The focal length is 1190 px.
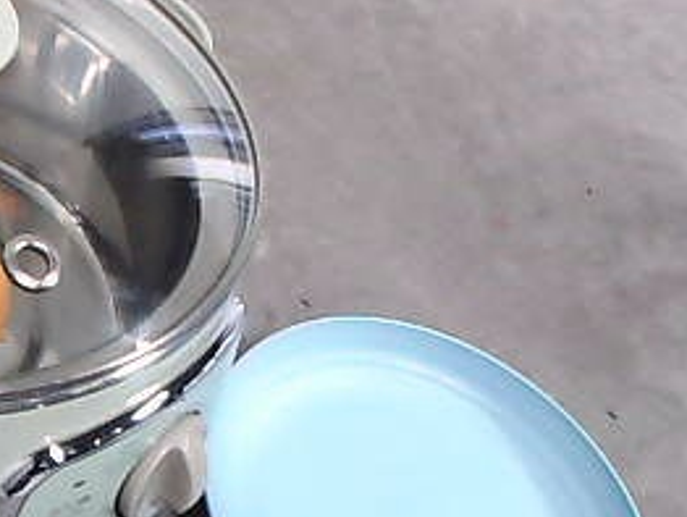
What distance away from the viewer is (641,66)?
2.903 feet

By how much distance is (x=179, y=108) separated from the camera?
42.7 cm

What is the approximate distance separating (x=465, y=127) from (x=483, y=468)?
0.896 ft

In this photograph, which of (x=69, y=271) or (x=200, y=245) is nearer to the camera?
(x=200, y=245)

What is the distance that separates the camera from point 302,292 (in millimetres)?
578

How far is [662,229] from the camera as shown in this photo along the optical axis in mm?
741

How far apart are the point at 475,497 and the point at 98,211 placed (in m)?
0.203

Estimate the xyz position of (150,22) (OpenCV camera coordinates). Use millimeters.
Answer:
(-72, -87, 445)

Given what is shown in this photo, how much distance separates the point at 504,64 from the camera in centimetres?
81.2

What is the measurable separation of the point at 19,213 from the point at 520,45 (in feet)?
1.542

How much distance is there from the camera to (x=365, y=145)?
2.248 ft

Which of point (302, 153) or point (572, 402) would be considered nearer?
point (572, 402)

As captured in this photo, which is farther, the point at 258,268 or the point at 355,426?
the point at 258,268

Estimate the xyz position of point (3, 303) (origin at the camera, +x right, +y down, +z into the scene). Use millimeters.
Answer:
(-111, 14, 381)

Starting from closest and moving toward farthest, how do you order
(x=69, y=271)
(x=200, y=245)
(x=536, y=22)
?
(x=200, y=245)
(x=69, y=271)
(x=536, y=22)

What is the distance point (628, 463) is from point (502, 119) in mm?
262

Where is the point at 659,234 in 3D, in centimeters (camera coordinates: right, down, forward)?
(18.9, -1.3, 73.7)

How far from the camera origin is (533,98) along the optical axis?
795 mm

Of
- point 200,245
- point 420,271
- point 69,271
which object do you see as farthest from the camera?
point 420,271

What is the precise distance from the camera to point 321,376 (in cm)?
52.9

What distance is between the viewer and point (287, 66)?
71.3 centimetres

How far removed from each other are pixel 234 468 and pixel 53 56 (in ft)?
0.574

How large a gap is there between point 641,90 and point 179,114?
1.682 feet
